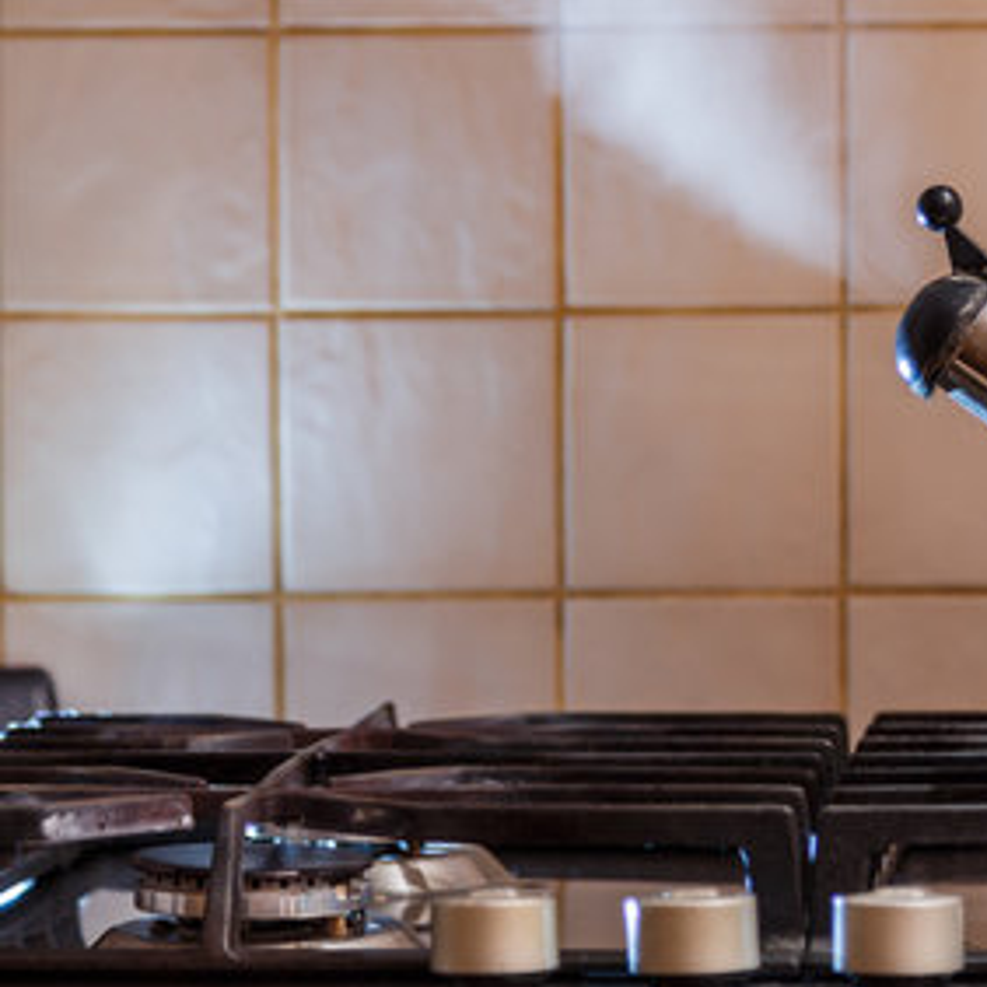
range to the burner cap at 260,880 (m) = 1.06
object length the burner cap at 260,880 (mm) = 64
